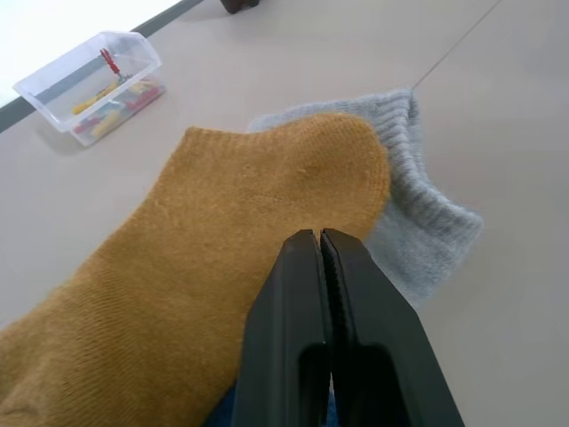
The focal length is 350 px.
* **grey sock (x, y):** x=418, y=222
